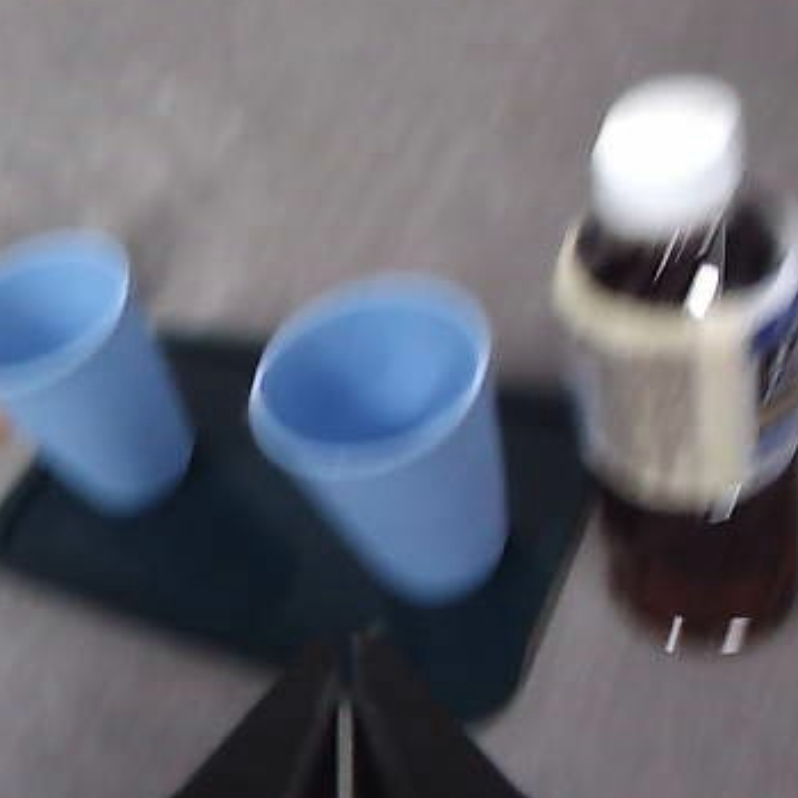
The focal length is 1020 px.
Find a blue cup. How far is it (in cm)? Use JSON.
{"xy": [44, 336], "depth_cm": 45.5}
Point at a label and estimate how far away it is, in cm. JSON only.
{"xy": [689, 391], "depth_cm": 25.4}
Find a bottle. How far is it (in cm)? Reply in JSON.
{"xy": [682, 265], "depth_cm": 24.4}
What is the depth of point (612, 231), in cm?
24.3
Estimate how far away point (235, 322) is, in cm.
54.5
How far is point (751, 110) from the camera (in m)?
0.539
